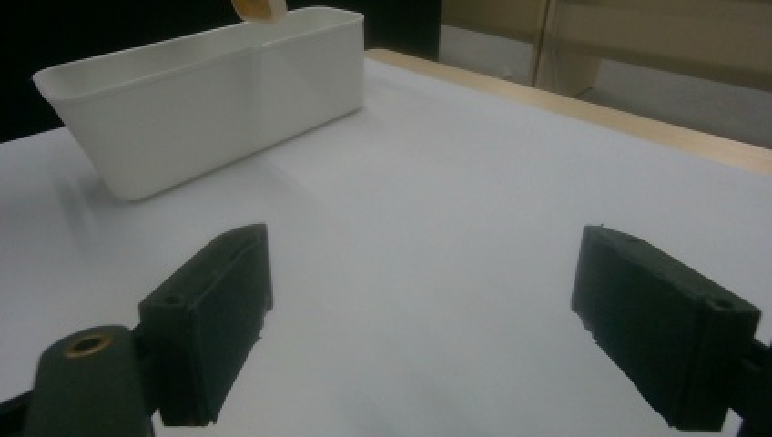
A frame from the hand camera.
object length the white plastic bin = 25.7 centimeters
